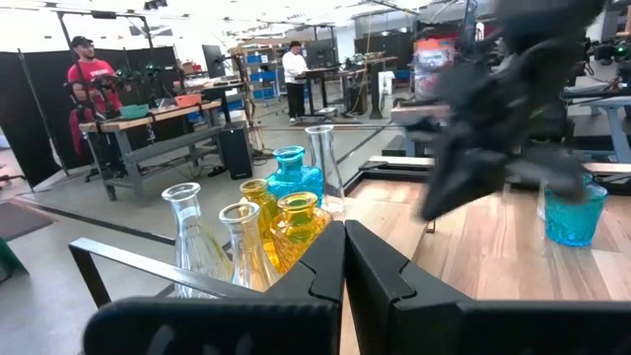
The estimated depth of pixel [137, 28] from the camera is 434 centimeters.
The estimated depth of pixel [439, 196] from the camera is 30 centimeters.
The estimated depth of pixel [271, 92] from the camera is 555 centimeters.
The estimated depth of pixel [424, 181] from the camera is 72 centimeters.
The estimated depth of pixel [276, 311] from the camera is 3 centimeters.
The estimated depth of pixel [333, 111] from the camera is 555 centimeters.
